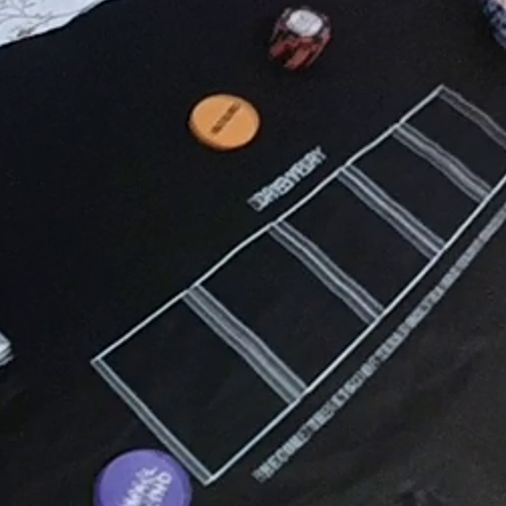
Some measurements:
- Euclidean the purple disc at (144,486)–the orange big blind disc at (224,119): 27.1 centimetres
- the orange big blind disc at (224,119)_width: 5.1 centimetres
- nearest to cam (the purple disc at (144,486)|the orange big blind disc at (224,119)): the purple disc
